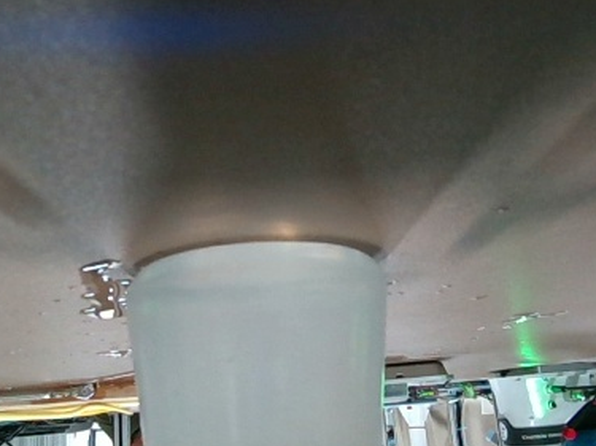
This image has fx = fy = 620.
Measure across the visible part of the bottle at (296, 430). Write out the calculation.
Actual span: about 5.8 cm
Opposite edges: (145, 430), (380, 430)
Span in pixels = 380 - 145 = 235 px
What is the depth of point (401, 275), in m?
0.199
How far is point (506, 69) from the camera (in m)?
0.078
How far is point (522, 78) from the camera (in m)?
0.080
